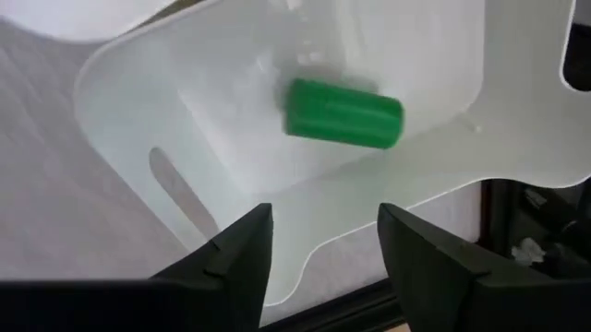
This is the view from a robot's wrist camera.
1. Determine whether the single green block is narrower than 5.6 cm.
Yes
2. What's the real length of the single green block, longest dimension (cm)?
7.0 cm
